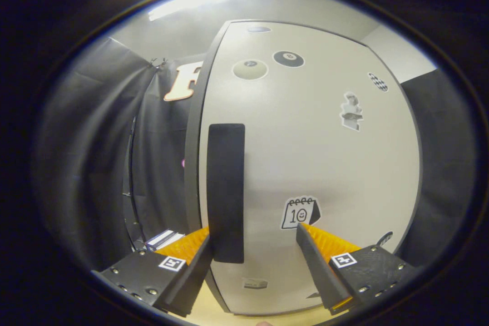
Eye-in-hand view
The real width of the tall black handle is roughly 29 millimetres.
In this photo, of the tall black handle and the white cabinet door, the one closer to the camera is the tall black handle.
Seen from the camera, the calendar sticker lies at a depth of 144 millimetres.
